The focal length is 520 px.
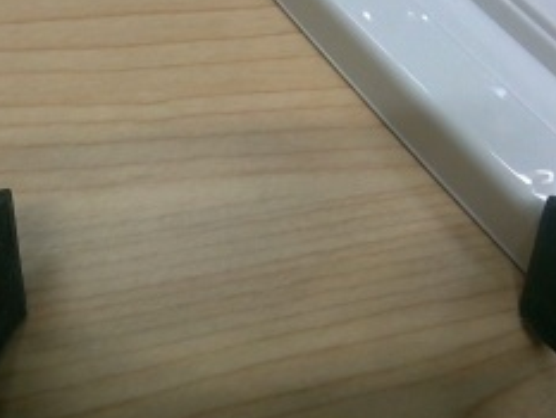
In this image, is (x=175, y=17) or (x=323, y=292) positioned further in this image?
(x=175, y=17)

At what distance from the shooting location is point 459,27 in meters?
0.11

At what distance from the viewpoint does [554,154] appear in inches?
3.93

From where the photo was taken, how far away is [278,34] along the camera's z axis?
12.4cm

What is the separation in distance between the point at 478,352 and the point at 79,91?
98 mm

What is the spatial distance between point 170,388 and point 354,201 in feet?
0.17

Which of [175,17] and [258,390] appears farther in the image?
[175,17]

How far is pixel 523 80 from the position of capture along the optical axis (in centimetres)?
10.8

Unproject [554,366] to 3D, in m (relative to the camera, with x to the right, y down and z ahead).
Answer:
(0.050, 0.028, 0.100)

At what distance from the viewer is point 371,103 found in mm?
112

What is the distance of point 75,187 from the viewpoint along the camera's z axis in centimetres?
10.4

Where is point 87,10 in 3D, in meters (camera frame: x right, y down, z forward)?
(-0.047, -0.049, 0.123)

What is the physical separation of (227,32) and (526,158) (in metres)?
0.07

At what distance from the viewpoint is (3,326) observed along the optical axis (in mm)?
75

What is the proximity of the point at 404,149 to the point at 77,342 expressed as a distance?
7.6cm

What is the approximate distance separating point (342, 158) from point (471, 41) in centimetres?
3.5

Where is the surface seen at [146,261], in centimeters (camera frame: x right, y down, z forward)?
(-2.6, 1.0, 10.0)

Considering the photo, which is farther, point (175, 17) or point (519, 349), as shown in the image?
point (175, 17)

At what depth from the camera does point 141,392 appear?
0.09 m

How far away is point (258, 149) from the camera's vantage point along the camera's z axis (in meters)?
0.11
